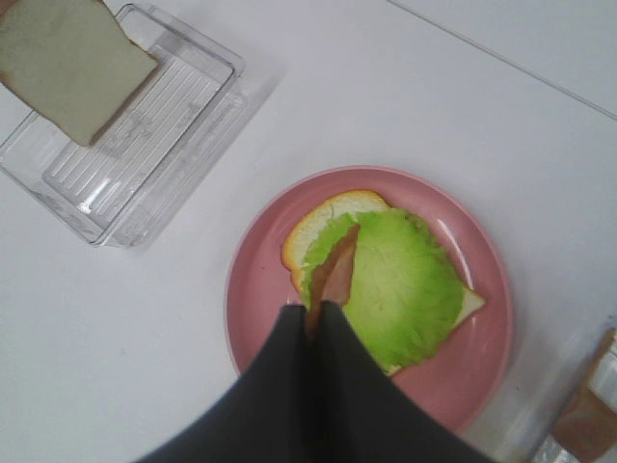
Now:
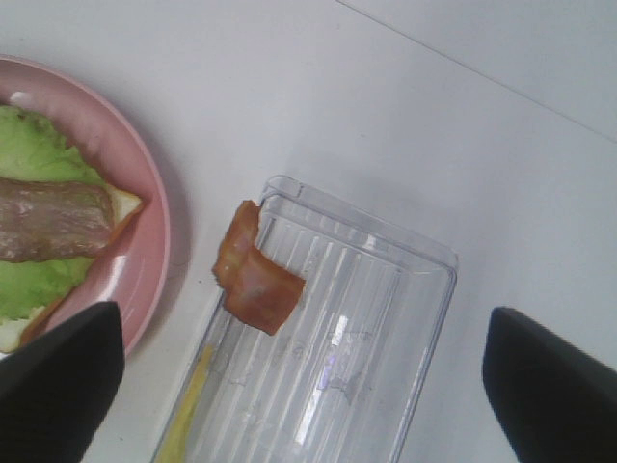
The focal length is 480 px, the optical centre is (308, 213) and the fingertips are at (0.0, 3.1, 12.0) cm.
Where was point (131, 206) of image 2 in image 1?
[476, 303]
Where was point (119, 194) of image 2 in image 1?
[468, 291]
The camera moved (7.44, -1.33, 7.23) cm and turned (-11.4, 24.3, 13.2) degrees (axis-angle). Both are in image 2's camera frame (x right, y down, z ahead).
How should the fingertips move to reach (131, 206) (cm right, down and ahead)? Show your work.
In image 1: (476, 303)
Lens distortion: small
Corrected for the turn = (476, 303) rotated by (11.4, -24.3, -13.2) degrees = (270, 188)
Parallax in x = 270 - 131 = 139 px
Pixels from centre = 270 - 308 = -38 px
Depth = (focal length * move right - pixels from centre * move ahead) / parallax = (480 * 7.44 - (-38) * 7.23) / 139 = (3571.2 - (-274.74)) / 139 = 3845.94 / 139 = 27.7 cm
Right of the camera = (x - centre x) * depth / focal length = (131 - 308) * 27.7 / 480 = -10.2 cm
Down from the camera = (y - centre y) * depth / focal length = (206 - 213) * 27.7 / 480 = -0.4 cm
Offset = (right, down, depth) - fingertips = (-10.2, -0.4, 27.7) - (0.0, 3.1, 12.0) = (-10.2, -3.5, 15.7) cm
Is that point where the fingertips would close? no
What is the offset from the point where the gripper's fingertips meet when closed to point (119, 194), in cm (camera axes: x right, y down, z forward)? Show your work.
In image 1: (468, 291)
Lens distortion: small
Corrected for the turn = (468, 291) rotated by (11.4, -24.3, -13.2) degrees = (261, 179)
Parallax in x = 261 - 119 = 142 px
Pixels from centre = 261 - 308 = -47 px
Depth = (focal length * move right - pixels from centre * move ahead) / parallax = (480 * 7.44 - (-47) * 7.23) / 142 = (3571.2 - (-339.81)) / 142 = 3911.01 / 142 = 27.5 cm
Right of the camera = (x - centre x) * depth / focal length = (119 - 308) * 27.5 / 480 = -10.8 cm
Down from the camera = (y - centre y) * depth / focal length = (194 - 213) * 27.5 / 480 = -1.1 cm
Offset = (right, down, depth) - fingertips = (-10.8, -1.1, 27.5) - (0.0, 3.1, 12.0) = (-10.8, -4.2, 15.5) cm
Is that point where the fingertips would close? no
